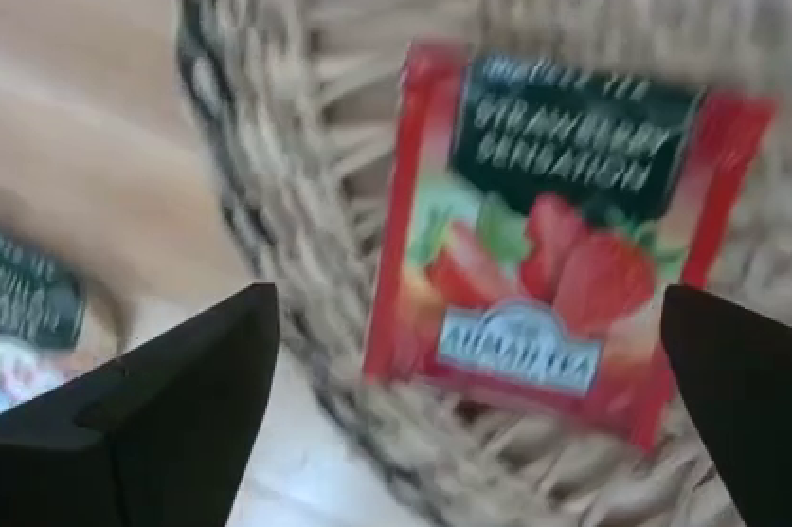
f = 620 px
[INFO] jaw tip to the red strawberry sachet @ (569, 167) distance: 3.2 cm
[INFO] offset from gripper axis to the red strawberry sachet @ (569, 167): right by 1.9 cm, up by 2.0 cm
